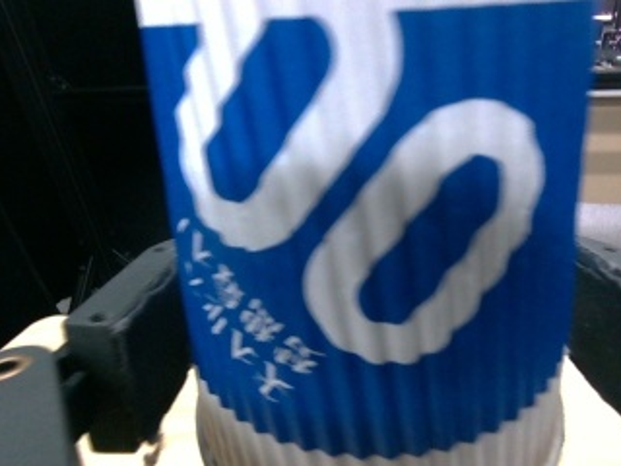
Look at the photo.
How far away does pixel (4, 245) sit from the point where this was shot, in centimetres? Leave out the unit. 117.5
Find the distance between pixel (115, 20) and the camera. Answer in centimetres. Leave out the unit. 106.9
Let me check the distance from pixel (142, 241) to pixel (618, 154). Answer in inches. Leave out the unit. 59.9
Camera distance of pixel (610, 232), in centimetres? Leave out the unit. 177.0
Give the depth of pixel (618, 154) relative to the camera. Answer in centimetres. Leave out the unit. 121.6
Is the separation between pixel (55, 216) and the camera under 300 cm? yep
